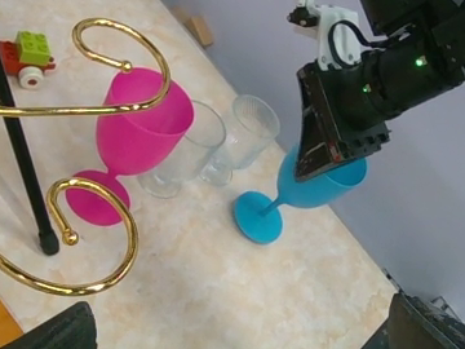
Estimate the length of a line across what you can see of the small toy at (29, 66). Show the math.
Real size ~ 6.2 cm
Edge pixels: (17, 34), (37, 87)
Apparent size = sqrt((37 - 17)**2 + (87 - 34)**2) = 57 px
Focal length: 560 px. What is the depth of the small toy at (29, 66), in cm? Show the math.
Depth = focal length * real size / apparent size = 560 * 6.2 / 57 = 60.9 cm
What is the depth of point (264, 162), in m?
0.827
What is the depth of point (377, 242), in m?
0.919
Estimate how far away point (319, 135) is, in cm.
55.8
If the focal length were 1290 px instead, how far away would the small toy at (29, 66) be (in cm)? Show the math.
Depth = focal length * real size / apparent size = 1290 * 6.2 / 57 = 140.3 cm
